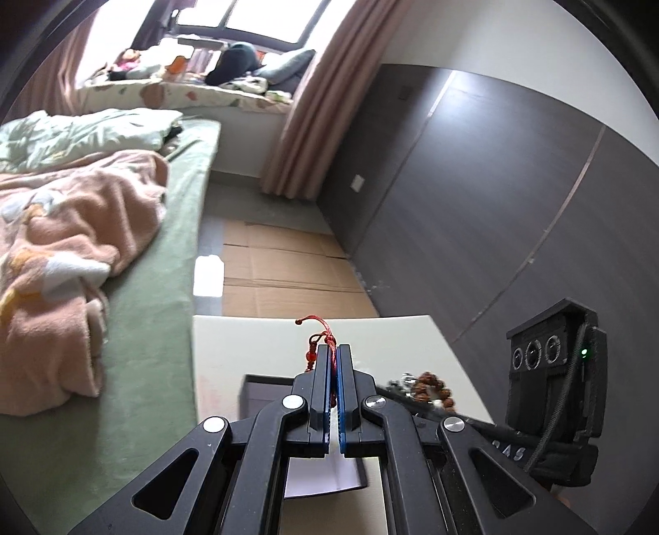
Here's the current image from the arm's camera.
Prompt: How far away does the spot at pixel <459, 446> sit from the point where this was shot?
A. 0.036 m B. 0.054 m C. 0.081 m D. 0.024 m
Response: B

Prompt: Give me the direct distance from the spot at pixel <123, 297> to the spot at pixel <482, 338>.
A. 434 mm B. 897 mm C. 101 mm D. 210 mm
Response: B

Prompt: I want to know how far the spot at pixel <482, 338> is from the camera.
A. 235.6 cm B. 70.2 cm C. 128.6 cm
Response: B

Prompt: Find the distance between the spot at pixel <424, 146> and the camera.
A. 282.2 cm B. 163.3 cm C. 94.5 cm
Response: C

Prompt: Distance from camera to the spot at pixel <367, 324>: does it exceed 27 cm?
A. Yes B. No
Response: A

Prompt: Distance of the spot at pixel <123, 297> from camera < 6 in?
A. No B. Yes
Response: A

